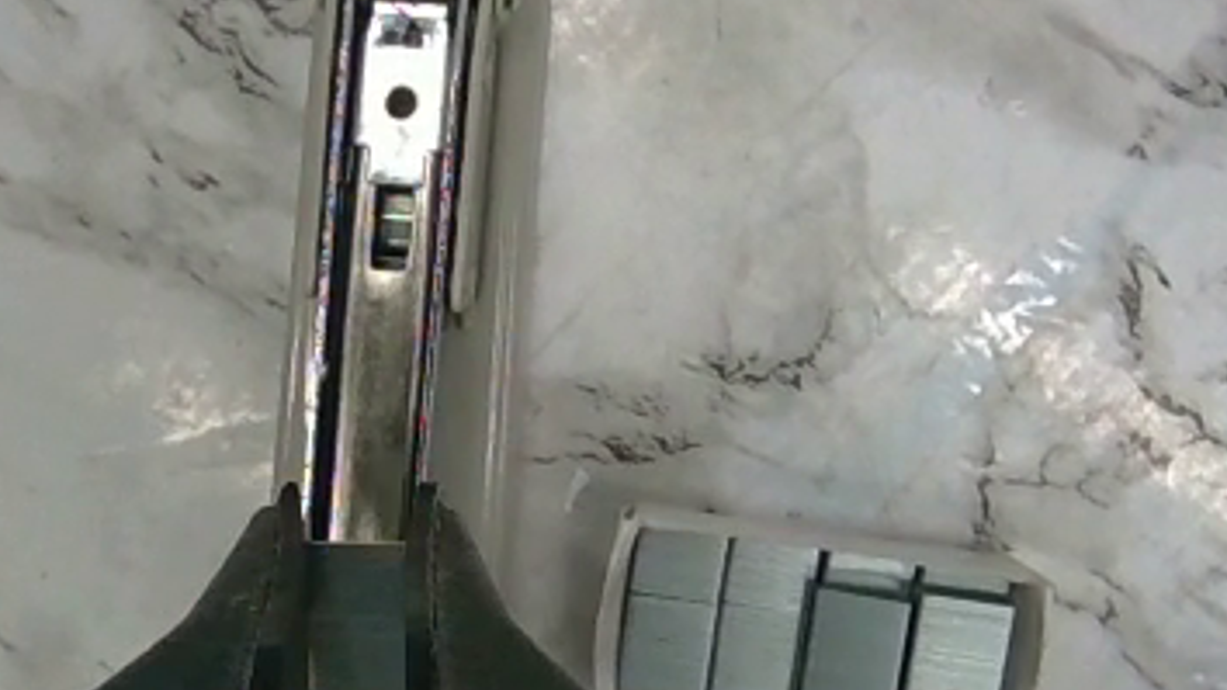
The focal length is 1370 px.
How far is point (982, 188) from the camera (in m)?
0.187
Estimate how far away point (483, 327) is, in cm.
19.2
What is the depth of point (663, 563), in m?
0.193
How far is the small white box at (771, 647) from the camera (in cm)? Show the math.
Actual span ≈ 5.9 cm
Edge pixels: (596, 627), (1033, 679)
Span in the image = √((1033 − 596)² + (679 − 627)²) = 440 px
Distance = focal length × actual span ÷ span in the image = 1370 × 5.9 ÷ 440 = 18.4 cm
